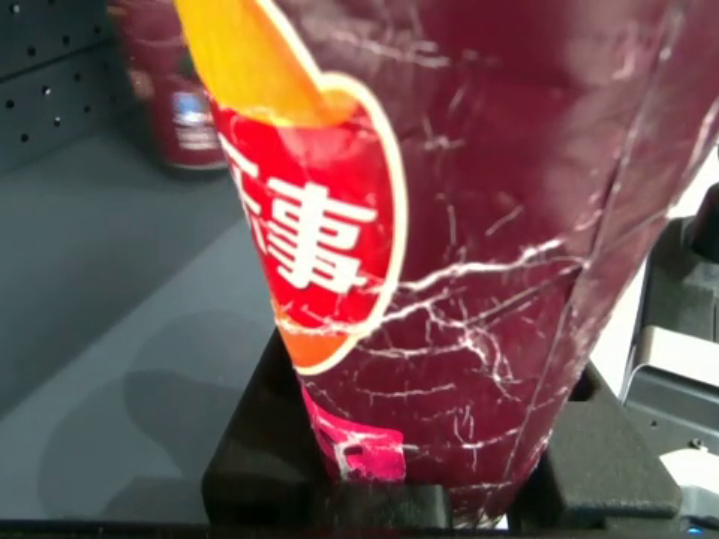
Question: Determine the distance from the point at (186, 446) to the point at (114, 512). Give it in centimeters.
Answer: Roughly 3.5 centimeters.

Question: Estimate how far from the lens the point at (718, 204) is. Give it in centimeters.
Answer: About 48.3 centimeters from the camera.

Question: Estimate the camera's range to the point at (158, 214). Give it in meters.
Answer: It's about 0.319 meters away.

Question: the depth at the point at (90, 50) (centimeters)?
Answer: 34.6 centimeters.

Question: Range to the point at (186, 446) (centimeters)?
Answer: The camera is 21.6 centimeters from the point at (186, 446).

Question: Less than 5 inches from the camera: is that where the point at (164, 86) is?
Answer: no

